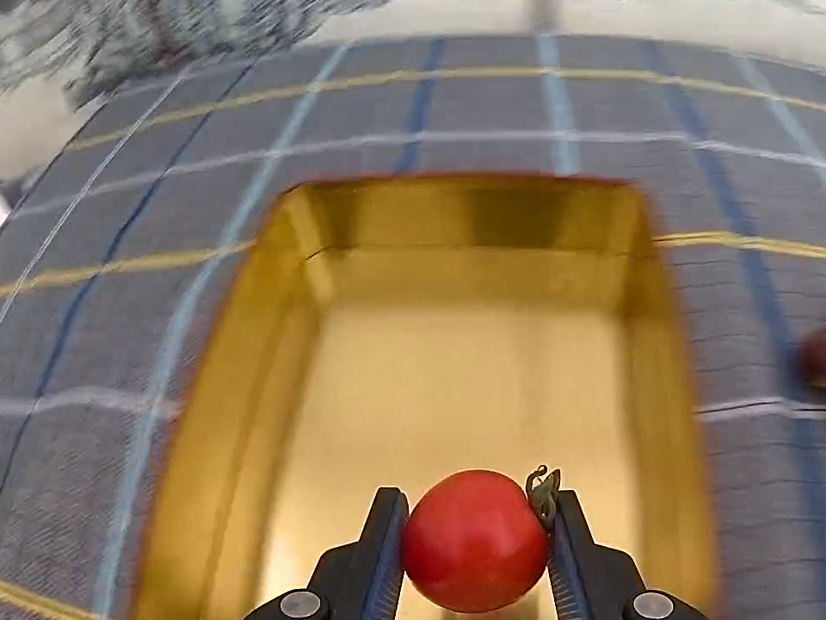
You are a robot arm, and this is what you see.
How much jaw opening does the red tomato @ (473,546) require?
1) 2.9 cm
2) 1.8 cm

1

